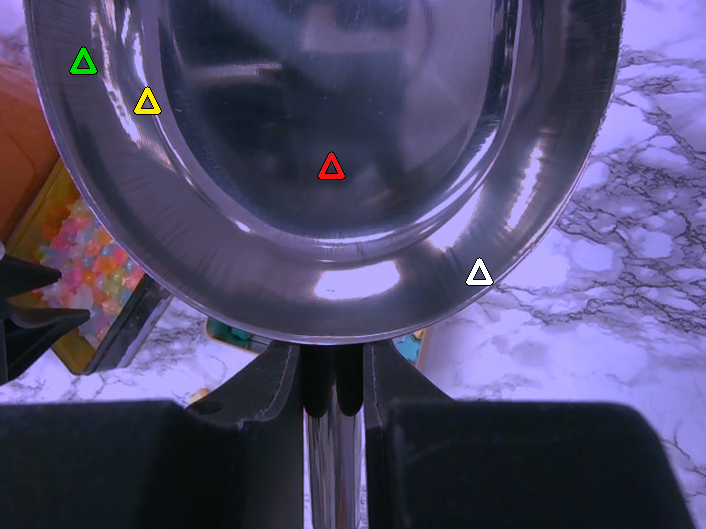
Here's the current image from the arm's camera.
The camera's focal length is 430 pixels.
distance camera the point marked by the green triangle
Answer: Close to 9.7 centimeters.
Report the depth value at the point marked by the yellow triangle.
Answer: Around 11.0 centimeters.
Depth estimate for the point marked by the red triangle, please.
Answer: That's 12.6 centimeters.
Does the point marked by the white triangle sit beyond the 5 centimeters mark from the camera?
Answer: yes
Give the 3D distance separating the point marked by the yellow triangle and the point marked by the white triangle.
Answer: My estimate is 9.7 centimeters.
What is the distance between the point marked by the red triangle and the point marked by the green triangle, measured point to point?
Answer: About 6.4 centimeters apart.
